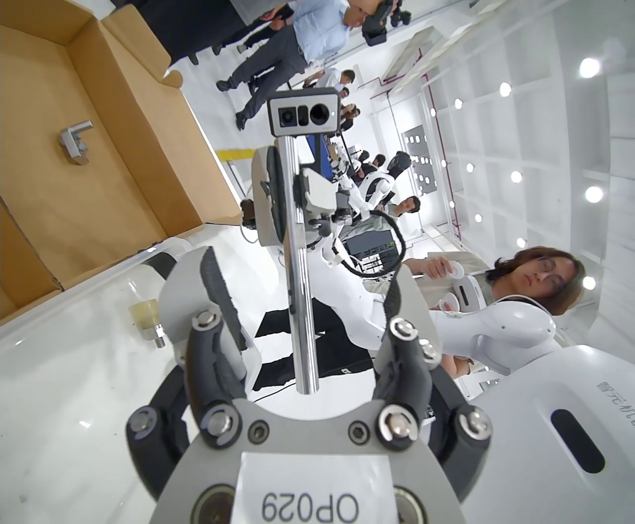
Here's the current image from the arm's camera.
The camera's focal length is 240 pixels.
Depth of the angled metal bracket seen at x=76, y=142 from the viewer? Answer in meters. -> 0.257 meters, roughly.
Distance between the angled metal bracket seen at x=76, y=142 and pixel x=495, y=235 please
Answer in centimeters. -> Roughly 626.2 centimeters.
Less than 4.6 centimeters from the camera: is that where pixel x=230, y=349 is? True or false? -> false
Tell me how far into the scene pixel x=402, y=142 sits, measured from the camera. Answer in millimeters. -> About 5609 millimeters.
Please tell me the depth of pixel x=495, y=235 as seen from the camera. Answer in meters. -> 4.861 meters from the camera.
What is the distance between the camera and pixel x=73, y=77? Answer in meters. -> I'd estimate 0.288 meters.
